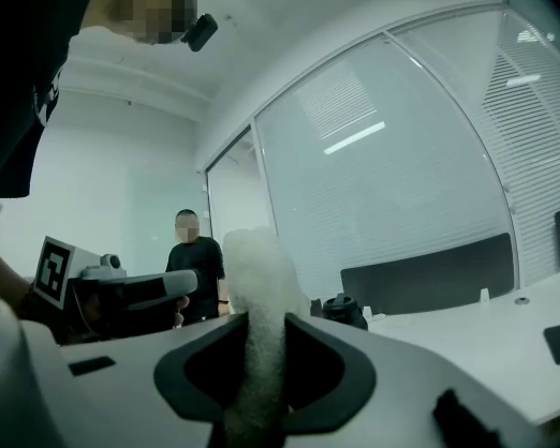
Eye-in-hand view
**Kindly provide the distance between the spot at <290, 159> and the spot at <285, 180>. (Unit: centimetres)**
roughly 15.3 centimetres

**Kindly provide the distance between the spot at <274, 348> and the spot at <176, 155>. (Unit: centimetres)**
roughly 231.1 centimetres

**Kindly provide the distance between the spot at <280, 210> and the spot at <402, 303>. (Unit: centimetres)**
roughly 88.0 centimetres

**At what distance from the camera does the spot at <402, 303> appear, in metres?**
roughly 0.592 metres

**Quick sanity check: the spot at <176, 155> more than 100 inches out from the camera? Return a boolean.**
false

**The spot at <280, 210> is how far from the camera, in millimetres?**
roughly 1115 millimetres

